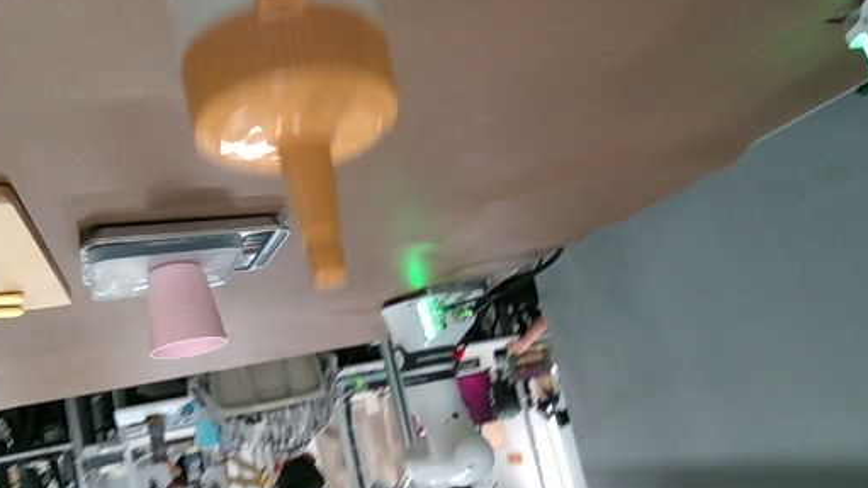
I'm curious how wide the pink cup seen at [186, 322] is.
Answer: ~64 mm
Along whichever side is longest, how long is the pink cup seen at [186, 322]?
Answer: ~94 mm
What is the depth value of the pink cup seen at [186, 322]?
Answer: ~637 mm
